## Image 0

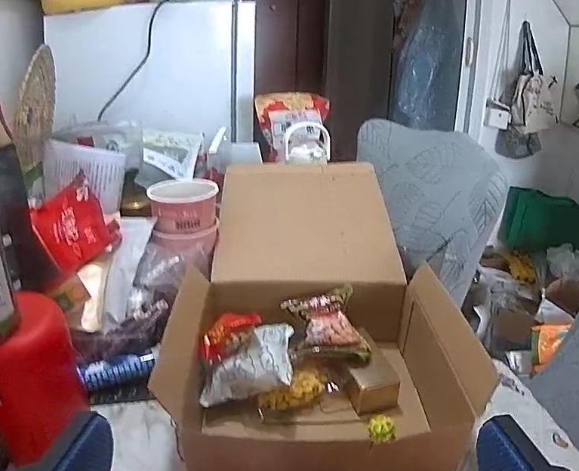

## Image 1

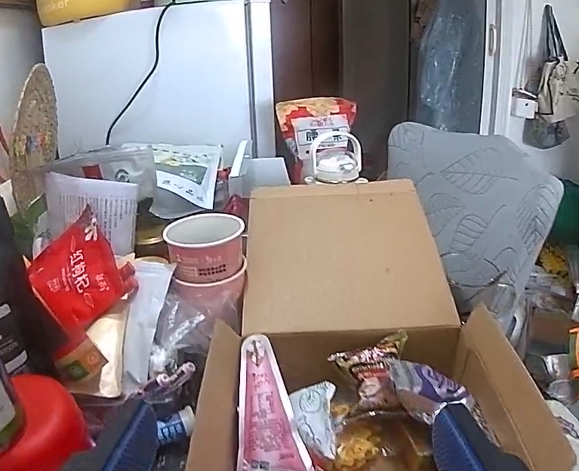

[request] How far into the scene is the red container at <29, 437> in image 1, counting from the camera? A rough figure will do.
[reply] 25 cm
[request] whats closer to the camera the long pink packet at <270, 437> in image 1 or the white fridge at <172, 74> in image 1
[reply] the long pink packet
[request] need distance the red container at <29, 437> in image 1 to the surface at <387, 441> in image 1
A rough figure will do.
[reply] 31 cm
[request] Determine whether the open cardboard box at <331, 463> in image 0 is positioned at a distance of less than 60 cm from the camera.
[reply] yes
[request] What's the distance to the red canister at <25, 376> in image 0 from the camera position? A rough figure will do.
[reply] 30 cm
